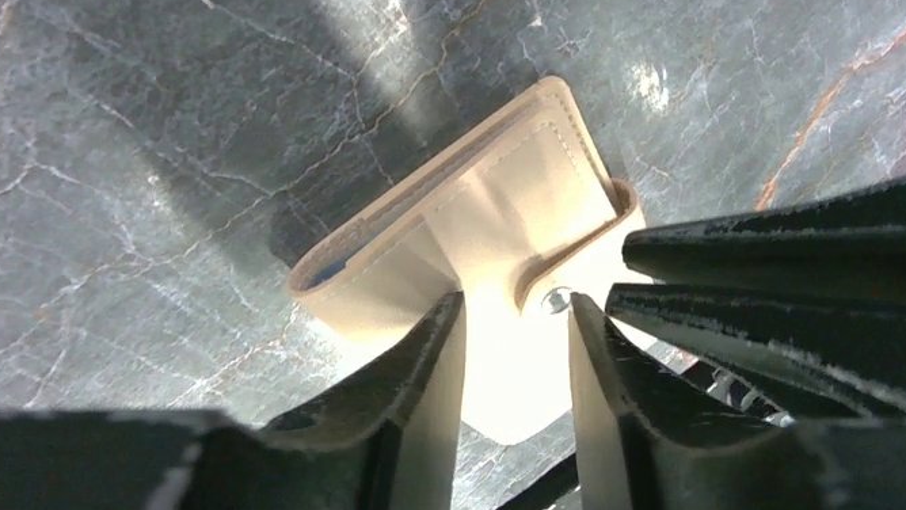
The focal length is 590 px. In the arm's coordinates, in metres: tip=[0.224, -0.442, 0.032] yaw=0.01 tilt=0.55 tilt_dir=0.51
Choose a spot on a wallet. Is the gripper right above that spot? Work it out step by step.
Wallet: at (503, 224)
Where the gripper would land: (504, 291)
Error right in the picture ≈ 0.000 m
Error up in the picture ≈ 0.022 m
Picture right, in the arm's axes = (cos(yaw), sin(yaw)) = (cos(0.01), sin(0.01)) = (1.000, 0.010)
Picture up, in the arm's axes = (-sin(yaw), cos(yaw)) = (-0.010, 1.000)
Move = error right · picture right + error up · picture up = 0.000 · (1.000, 0.010) + 0.022 · (-0.010, 1.000) = (0.000, 0.022) m
New position = tip + move = (0.224, -0.442) + (0.000, 0.022) = (0.224, -0.420) m
Length of the move = √(0.000² + 0.022²) = 0.022 m
Lined up (within 0.02 m)? 0.022 ≥ 0.02, so no
